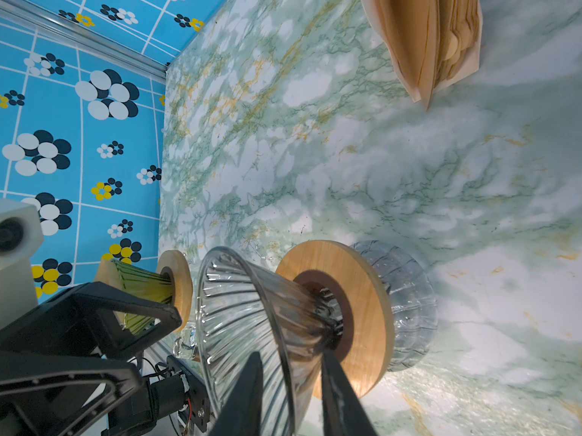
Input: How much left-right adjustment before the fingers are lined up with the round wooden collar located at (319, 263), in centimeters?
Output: Roughly 2.2 cm to the right.
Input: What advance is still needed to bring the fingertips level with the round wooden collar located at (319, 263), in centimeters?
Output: 8.2 cm from the fingertips.
